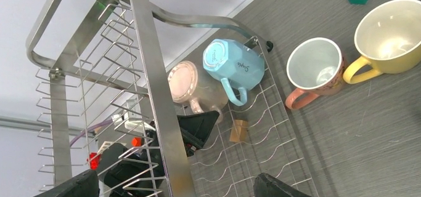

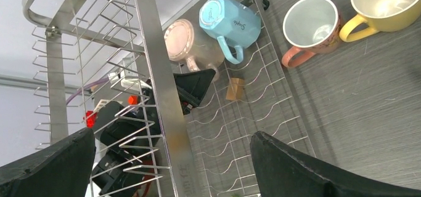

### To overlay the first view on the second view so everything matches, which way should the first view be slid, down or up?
up

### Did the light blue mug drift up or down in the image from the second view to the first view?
down

